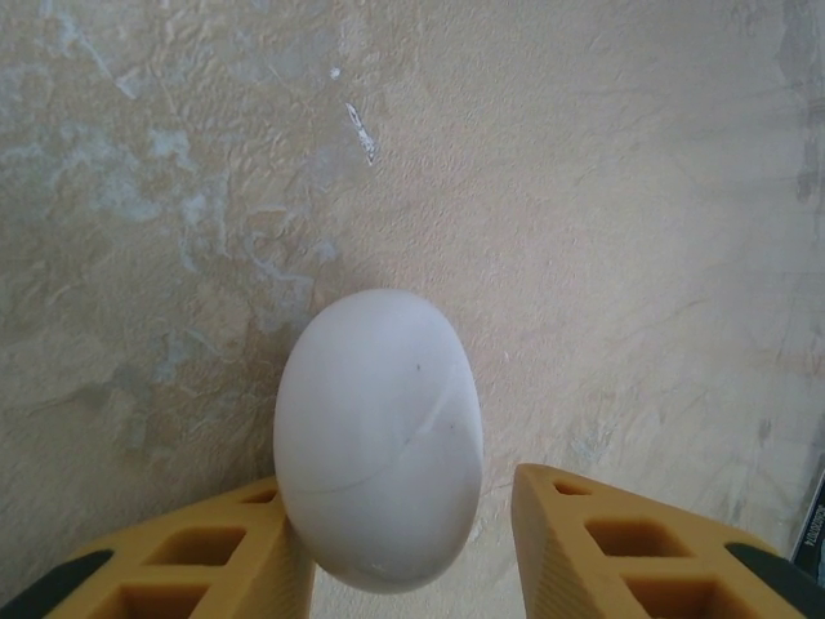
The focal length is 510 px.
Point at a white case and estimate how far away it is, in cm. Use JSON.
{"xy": [379, 440], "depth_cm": 6.7}
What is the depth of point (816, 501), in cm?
38.7
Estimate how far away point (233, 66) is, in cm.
8.6
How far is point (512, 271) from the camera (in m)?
0.14
